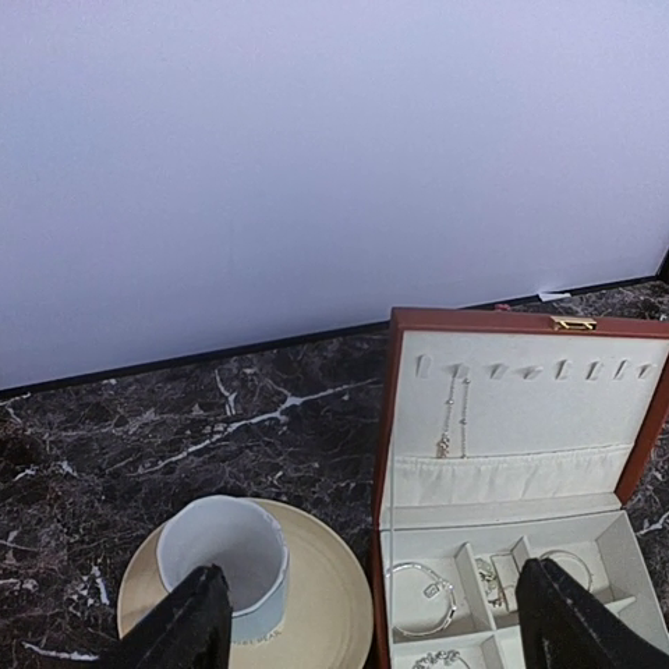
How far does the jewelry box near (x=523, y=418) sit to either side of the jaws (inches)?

Measured sideways from the fingers, the position of the jewelry box near (x=523, y=418) is 4.4in to the right.

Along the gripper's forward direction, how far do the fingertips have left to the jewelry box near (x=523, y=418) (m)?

Projected onto the approach axis, the distance from the fingertips to the jewelry box near (x=523, y=418) comes to 0.220m.

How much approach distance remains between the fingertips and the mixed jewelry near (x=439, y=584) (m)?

The forward distance from the fingertips along the gripper's pointing direction to the mixed jewelry near (x=439, y=584) is 0.185m.

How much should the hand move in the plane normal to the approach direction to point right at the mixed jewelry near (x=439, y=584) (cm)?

The alignment correction needed for the mixed jewelry near (x=439, y=584) in the gripper's own frame is 6.0cm to the right and 25.0cm down.

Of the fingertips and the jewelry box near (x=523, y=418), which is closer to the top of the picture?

The jewelry box near (x=523, y=418) is nearer the top of the picture than the fingertips.

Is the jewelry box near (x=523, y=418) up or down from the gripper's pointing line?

For pointing at the jewelry box near (x=523, y=418), the required vertical shift in the gripper's frame is down.

